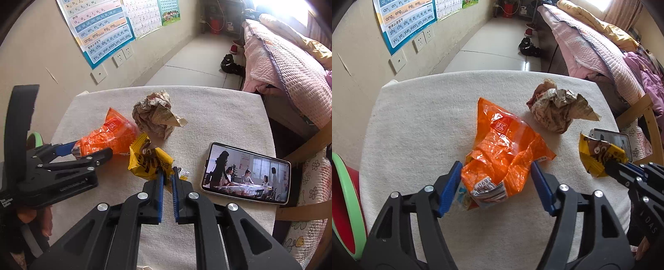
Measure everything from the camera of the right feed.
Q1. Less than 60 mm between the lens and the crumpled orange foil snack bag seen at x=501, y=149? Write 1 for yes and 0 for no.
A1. 0

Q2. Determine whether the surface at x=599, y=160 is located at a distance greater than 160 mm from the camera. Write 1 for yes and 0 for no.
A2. 0

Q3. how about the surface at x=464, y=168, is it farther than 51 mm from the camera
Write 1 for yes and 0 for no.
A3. 1

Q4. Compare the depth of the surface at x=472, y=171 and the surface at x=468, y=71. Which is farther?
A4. The surface at x=468, y=71 is more distant.

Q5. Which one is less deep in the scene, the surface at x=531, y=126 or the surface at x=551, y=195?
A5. The surface at x=551, y=195 is nearer the lens.

